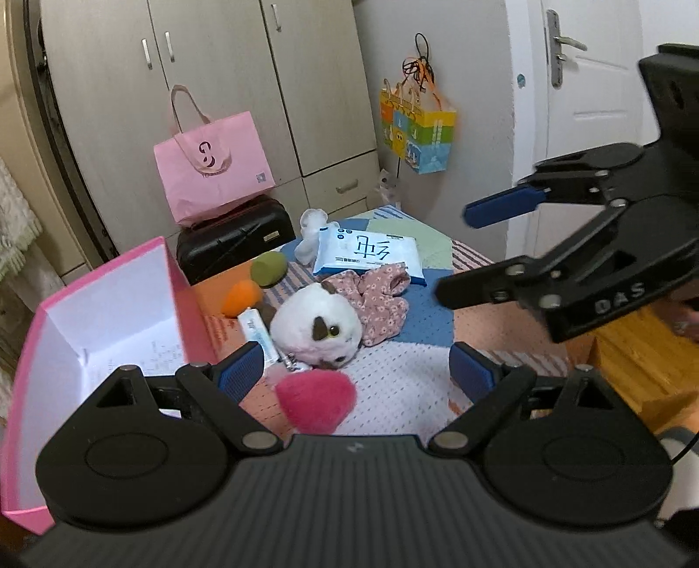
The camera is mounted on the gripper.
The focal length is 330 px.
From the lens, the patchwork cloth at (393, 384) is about 266 mm away.
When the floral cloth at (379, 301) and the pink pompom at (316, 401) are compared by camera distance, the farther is the floral cloth.
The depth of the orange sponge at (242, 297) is 342 mm.
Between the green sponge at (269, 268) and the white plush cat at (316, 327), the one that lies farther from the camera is the green sponge.
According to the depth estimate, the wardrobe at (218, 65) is 790 mm from the camera.
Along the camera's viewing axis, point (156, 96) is 729 mm out.
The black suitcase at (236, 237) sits 856 mm from the camera.
